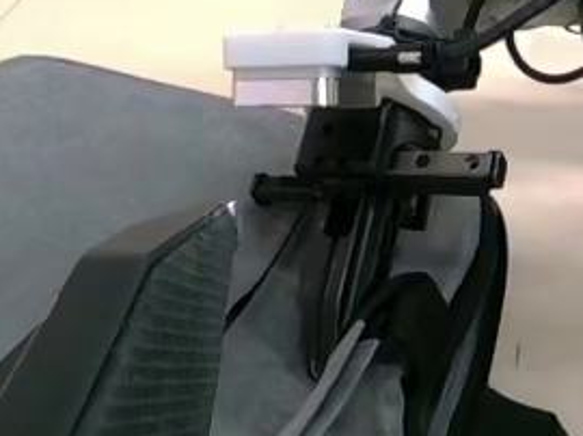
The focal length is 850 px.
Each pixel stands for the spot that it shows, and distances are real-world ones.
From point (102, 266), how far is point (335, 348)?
24.7 cm

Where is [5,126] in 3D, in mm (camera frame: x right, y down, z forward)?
(-145, -48, 454)

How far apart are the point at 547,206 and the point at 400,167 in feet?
0.321

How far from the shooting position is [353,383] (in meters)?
0.316

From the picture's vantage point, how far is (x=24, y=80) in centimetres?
48.4

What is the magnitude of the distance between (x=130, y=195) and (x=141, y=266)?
323 millimetres

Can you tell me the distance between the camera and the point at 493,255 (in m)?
0.371

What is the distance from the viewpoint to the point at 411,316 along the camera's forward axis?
0.330 m

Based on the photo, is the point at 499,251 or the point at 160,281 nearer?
the point at 160,281

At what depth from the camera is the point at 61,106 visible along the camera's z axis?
46.1 cm

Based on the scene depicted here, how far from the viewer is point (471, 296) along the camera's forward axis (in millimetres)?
355

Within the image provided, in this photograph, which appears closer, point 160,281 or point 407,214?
point 160,281

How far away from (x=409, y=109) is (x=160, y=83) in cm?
15.8

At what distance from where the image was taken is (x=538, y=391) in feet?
1.093

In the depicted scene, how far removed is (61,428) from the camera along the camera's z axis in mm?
65

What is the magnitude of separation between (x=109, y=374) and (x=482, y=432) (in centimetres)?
27.8

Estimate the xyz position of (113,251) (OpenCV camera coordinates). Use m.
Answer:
(-0.017, 0.003, 0.084)

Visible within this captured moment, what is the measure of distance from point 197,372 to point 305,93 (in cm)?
23.8

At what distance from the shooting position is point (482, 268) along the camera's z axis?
1.197 ft

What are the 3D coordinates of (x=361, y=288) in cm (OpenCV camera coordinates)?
(2.8, 2.8, 33.7)
